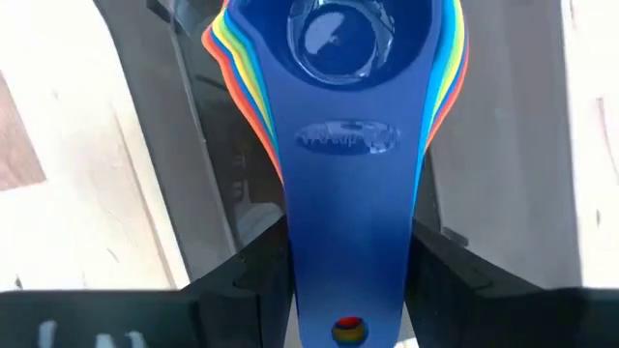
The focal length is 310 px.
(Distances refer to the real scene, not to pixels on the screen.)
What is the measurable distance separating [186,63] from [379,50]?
12.6cm

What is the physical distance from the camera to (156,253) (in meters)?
0.172

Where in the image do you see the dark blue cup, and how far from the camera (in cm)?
(338, 39), 6.8 cm

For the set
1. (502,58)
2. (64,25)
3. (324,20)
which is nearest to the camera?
(324,20)

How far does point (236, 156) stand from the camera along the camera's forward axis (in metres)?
0.169

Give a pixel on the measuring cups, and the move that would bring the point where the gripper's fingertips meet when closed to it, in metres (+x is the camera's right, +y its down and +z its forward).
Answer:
(333,58), offset (-0.006, -0.045, -0.040)

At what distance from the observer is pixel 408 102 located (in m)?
0.069

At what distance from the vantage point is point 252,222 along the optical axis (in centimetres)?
17.4

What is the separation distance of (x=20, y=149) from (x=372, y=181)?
0.185 meters

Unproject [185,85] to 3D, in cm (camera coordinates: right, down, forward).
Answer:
(-6.7, -4.7, 16.1)

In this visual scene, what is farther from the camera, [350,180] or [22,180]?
[22,180]

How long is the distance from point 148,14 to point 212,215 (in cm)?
10.7

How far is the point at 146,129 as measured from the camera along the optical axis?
16.3 centimetres

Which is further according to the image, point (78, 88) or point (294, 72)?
point (78, 88)

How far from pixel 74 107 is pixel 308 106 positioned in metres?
0.151

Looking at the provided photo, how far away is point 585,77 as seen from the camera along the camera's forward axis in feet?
0.597

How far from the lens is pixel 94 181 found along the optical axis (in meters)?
0.164

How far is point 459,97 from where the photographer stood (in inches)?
6.94

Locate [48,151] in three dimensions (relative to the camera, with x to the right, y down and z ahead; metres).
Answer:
(-0.137, -0.013, 0.160)
